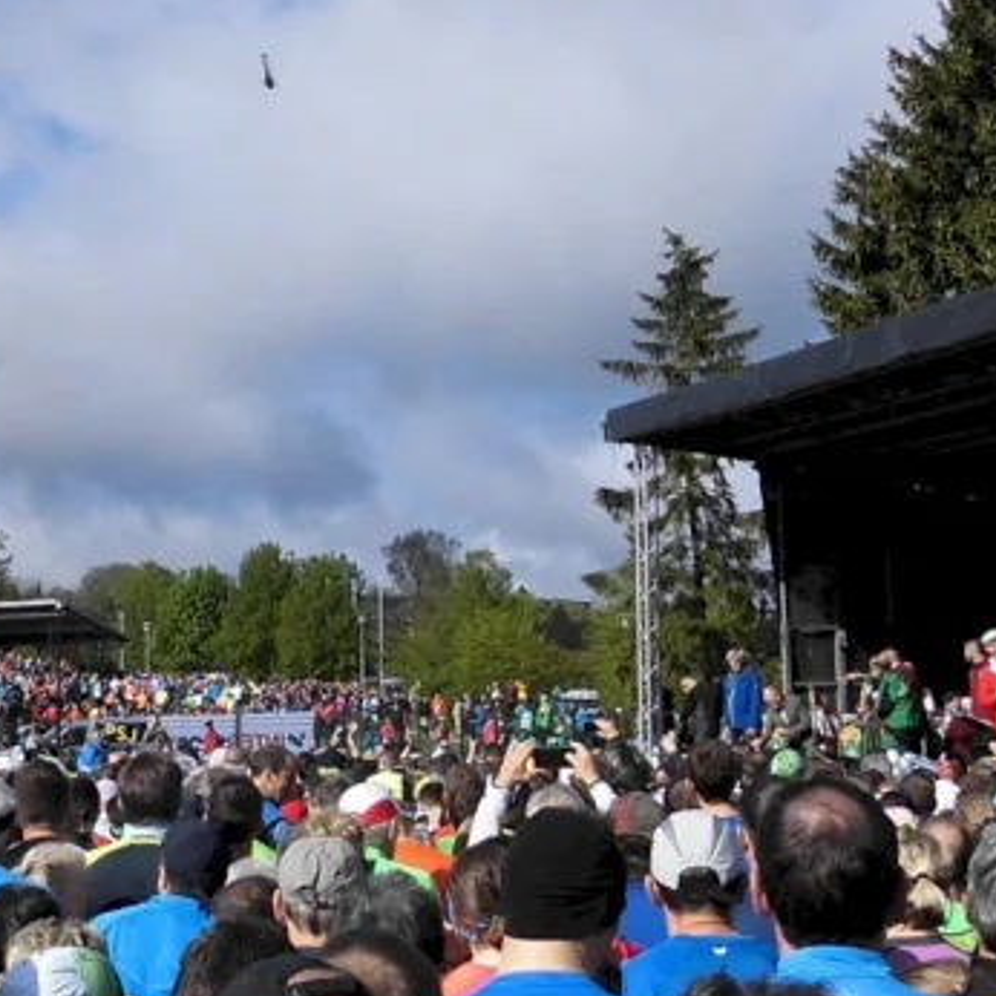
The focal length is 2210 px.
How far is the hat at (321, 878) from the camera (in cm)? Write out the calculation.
Endpoints: (275, 872), (367, 872)
Physical span ≈ 18.7 cm
Span in the image = 367 - 275 = 92 px
Distance = focal length * physical span / span in the image = 2210 * 18.7 / 92 = 449.2 cm
